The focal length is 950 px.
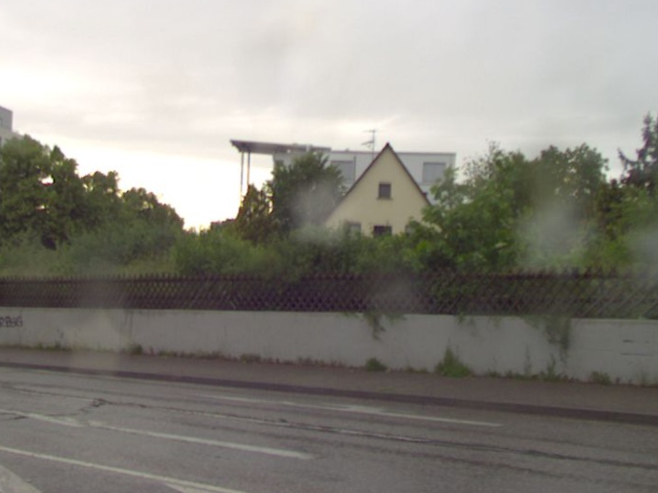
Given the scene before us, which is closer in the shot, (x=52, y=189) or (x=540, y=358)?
(x=540, y=358)

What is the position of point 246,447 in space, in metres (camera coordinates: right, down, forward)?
(-1.63, 3.80, 18.32)

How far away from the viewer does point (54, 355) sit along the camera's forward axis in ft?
70.9

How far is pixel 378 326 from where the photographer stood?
54.8 ft

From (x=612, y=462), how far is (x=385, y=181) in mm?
44265

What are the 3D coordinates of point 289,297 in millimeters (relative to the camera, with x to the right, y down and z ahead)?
(-776, 933, 17963)

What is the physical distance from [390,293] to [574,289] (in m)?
3.13

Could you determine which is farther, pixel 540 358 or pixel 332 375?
pixel 332 375

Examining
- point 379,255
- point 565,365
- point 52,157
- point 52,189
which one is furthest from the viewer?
point 52,157

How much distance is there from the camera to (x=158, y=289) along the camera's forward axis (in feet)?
65.9

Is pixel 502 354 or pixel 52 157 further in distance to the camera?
pixel 52 157

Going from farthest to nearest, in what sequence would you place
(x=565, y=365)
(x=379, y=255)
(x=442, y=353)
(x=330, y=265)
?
(x=330, y=265), (x=379, y=255), (x=442, y=353), (x=565, y=365)

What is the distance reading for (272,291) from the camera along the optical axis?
18158mm

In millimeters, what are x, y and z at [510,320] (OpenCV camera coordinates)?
(2759, 1134, 15398)

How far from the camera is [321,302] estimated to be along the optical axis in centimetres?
1746

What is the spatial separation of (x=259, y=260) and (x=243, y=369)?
2498 mm

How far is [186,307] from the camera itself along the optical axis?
1966cm

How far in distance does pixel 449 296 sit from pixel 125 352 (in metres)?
7.87

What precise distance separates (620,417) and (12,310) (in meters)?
16.4

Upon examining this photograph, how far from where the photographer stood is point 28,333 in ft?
74.3

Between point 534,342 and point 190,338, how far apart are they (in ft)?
23.8

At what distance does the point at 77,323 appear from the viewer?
21448 millimetres

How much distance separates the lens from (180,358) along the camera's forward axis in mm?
19406
